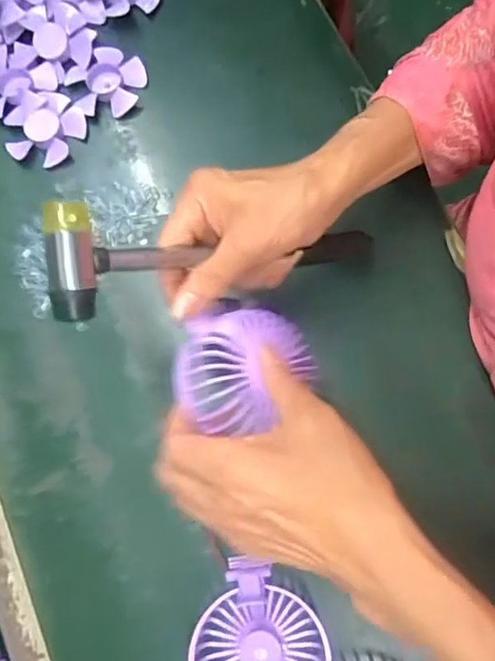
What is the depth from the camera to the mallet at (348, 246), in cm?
33.9
